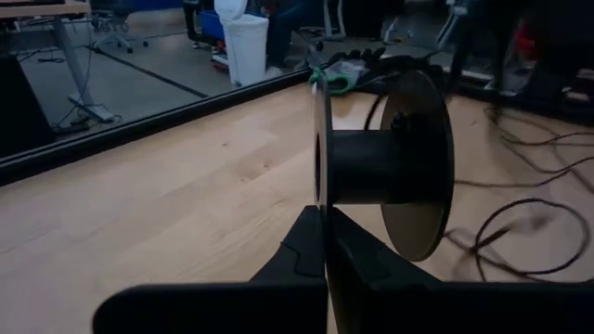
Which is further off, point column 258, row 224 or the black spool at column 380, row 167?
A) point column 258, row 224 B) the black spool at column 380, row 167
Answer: A) point column 258, row 224
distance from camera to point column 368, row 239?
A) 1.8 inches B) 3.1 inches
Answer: B) 3.1 inches
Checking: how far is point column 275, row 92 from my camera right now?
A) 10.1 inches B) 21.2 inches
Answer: B) 21.2 inches
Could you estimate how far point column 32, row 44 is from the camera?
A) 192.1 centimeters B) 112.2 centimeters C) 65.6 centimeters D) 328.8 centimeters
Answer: A) 192.1 centimeters
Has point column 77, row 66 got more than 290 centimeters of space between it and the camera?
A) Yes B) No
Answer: B) No
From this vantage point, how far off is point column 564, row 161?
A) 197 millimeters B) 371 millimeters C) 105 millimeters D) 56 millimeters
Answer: B) 371 millimeters
